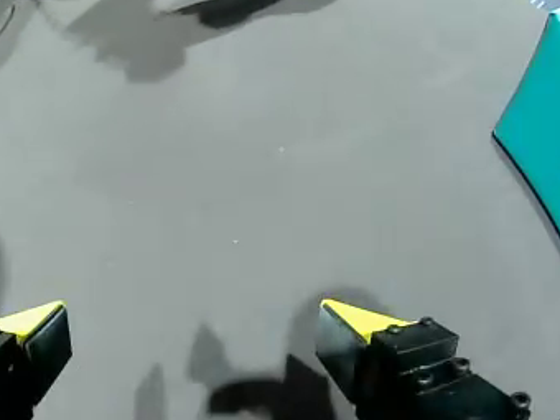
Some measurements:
Tell me the distance between the camera and the surface at [404, 20].
[A] 14.6 inches
[B] 23.8 inches
-> [A]
The surface at [272, 107] is less than 8 inches from camera, true?
[A] No
[B] Yes
-> [A]
Work out how far the surface at [399, 371] is from the camera's viewpoint.
[A] 5.9 inches
[B] 11.7 inches
[C] 3.0 inches
[D] 23.0 inches
-> [C]
